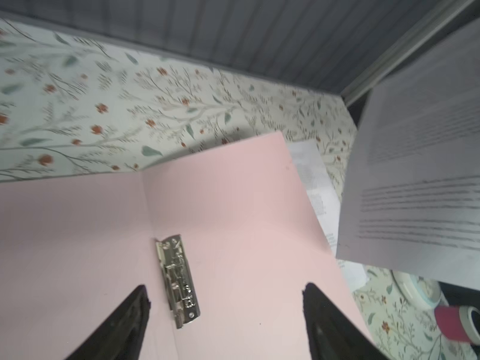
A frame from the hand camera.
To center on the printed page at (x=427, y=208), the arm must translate right.
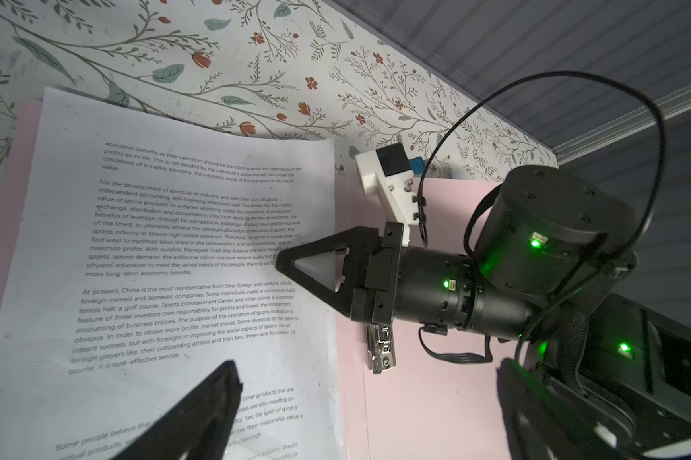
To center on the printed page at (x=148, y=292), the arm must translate left.
